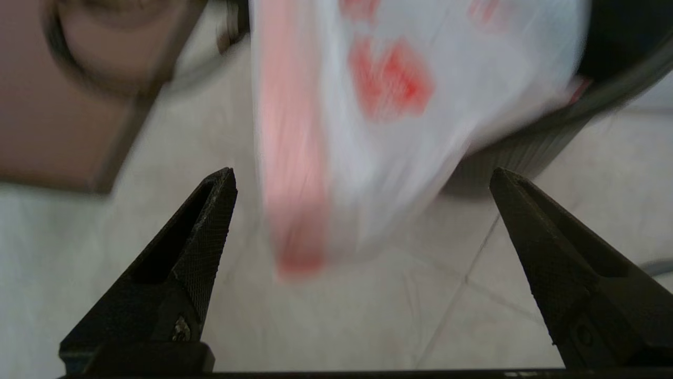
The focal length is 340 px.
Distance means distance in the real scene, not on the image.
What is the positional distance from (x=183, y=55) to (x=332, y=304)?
52.6 centimetres

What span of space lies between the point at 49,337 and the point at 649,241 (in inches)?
37.75

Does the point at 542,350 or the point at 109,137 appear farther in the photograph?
the point at 109,137

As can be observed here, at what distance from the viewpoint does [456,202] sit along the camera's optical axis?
1.520 feet

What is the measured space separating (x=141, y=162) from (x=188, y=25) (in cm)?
26.8

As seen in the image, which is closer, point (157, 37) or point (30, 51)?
point (30, 51)

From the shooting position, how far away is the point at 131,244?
0.608 meters

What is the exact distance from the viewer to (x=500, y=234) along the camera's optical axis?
0.440 metres

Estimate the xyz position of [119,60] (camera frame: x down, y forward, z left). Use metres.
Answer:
(-0.220, 0.565, 0.365)

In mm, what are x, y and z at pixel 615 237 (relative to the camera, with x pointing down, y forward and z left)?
(56, 407, -337)

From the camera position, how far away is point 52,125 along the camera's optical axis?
20.89 inches

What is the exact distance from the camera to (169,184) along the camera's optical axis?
0.603 meters

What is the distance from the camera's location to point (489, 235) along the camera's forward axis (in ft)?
1.451

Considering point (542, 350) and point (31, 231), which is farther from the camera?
point (31, 231)

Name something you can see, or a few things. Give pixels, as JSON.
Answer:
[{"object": "new bag", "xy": [368, 157]}]

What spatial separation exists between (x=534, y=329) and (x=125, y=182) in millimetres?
701

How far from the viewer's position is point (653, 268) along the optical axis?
390 mm

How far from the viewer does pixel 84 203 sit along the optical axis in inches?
25.69
